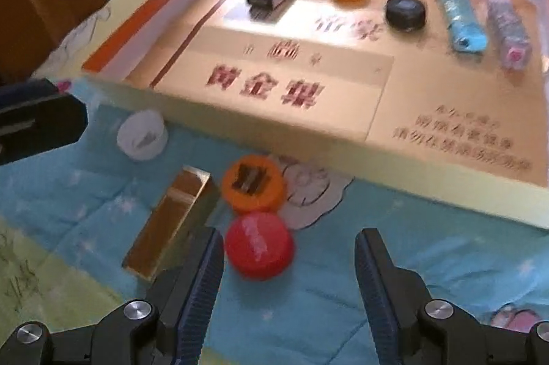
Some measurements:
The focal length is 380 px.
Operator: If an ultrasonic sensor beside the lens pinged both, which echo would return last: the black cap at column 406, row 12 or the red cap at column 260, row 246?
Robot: the black cap
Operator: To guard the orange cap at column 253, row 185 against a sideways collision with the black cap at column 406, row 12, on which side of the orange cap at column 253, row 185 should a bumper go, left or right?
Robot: right
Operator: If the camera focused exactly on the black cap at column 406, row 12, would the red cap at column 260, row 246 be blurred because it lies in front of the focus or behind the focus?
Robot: in front of the focus
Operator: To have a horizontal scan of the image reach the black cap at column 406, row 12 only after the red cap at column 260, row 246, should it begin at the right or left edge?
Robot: left
